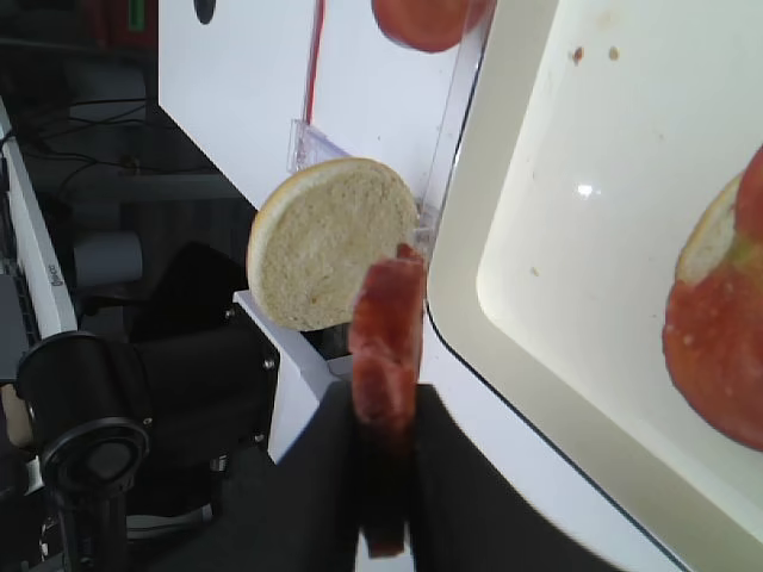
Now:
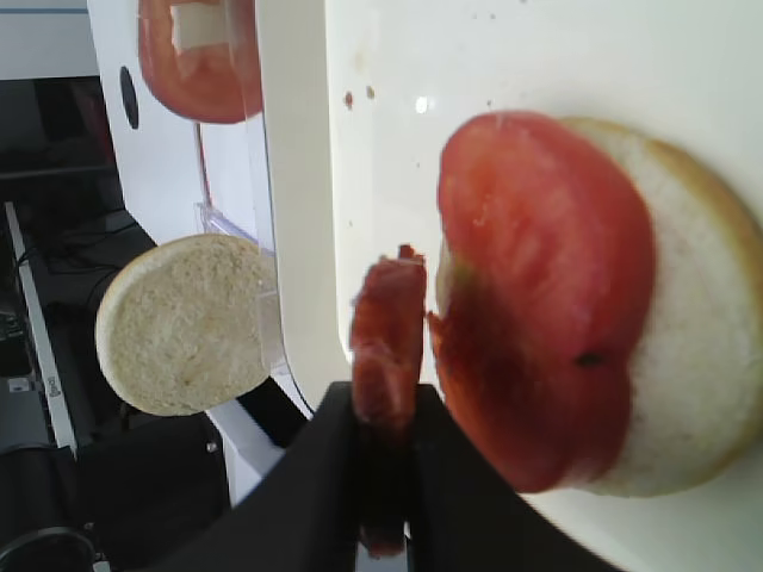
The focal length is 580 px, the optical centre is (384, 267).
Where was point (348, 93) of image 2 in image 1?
[580, 48]
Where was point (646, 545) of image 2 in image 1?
out of view
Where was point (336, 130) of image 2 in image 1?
[546, 82]
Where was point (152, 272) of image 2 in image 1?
[316, 187]
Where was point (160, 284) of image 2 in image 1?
[319, 200]
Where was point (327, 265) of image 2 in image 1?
[488, 211]
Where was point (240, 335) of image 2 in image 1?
[369, 263]
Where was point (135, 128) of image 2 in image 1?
[204, 22]
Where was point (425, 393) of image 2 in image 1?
on the gripper
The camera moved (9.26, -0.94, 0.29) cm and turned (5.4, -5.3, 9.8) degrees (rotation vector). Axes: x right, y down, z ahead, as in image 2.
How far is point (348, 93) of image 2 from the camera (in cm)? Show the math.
Same point in image 1: (580, 48)
Lens distortion: small
Without the rotation = (580, 48) rotated by (-5.4, 5.3, -9.8) degrees = (598, 68)
Shift in x = 598 - 348 = 250 px
Pixels from centre = 598 - 384 = 214 px
Depth = (focal length * move right - pixels from centre * move ahead) / shift = (580 * 9.26 - 214 * 0.29) / 250 = (5370.8 - 62.06) / 250 = 5308.74 / 250 = 21.2 cm
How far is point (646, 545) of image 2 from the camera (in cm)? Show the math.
Same point in image 1: out of view, so can't triangulate
Depth ≈ 14.2 cm
